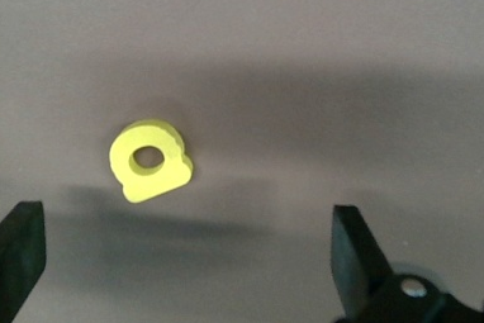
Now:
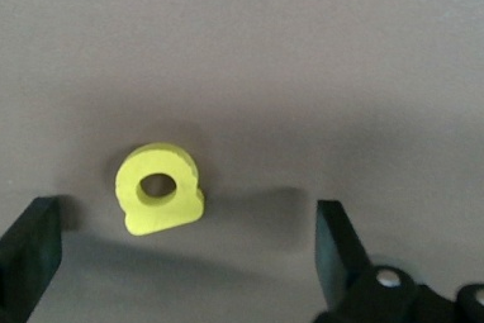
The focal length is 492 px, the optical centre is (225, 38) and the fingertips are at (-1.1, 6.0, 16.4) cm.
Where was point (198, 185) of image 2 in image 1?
[184, 153]
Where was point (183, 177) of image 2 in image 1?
[168, 148]
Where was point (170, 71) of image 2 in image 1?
[145, 54]
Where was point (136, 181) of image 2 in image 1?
[128, 155]
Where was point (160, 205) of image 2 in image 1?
[152, 174]
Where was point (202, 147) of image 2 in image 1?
[184, 119]
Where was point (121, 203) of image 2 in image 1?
[117, 176]
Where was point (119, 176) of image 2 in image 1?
[112, 152]
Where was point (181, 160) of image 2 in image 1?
[165, 132]
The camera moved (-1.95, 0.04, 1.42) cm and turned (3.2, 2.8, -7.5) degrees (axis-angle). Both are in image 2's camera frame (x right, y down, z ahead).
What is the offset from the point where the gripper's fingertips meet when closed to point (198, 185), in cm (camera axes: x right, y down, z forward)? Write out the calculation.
Match in image 1: (184, 153)
Lens distortion: small
Without the rotation = (184, 153) rotated by (-3.2, -2.8, 7.5) degrees = (142, 175)
Shift in x = 142 - 198 = -56 px
Pixels from centre = 142 - 225 = -83 px
Depth = (focal length * move right - pixels from centre * move ahead) / shift = (492 * (-1.95) - (-83) * 1.42) / (-56) = (-959.4 - (-117.86)) / (-56) = -841.54 / (-56) = 15.0 cm
Right of the camera = (x - centre x) * depth / focal length = (198 - 225) * 15.0 / 492 = -0.8 cm
Down from the camera = (y - centre y) * depth / focal length = (185 - 38) * 15.0 / 492 = 4.5 cm
Offset = (right, down, depth) - fingertips = (-0.8, 4.5, 15.0) - (-1.1, 6.0, 16.4) = (0.3, -1.5, -1.4) cm
Is that point where the fingertips would close? maybe
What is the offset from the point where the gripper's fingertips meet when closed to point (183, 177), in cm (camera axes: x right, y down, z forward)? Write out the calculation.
Match in image 1: (168, 148)
Lens distortion: small
Without the rotation = (168, 148) rotated by (-3.2, -2.8, 7.5) degrees = (127, 168)
Shift in x = 127 - 183 = -56 px
Pixels from centre = 127 - 225 = -98 px
Depth = (focal length * move right - pixels from centre * move ahead) / shift = (492 * (-1.95) - (-98) * 1.42) / (-56) = (-959.4 - (-139.16)) / (-56) = -820.24 / (-56) = 14.6 cm
Right of the camera = (x - centre x) * depth / focal length = (183 - 225) * 14.6 / 492 = -1.2 cm
Down from the camera = (y - centre y) * depth / focal length = (177 - 38) * 14.6 / 492 = 4.1 cm
Offset = (right, down, depth) - fingertips = (-1.2, 4.1, 14.6) - (-1.1, 6.0, 16.4) = (-0.1, -1.9, -1.8) cm
Is that point where the fingertips would close? no
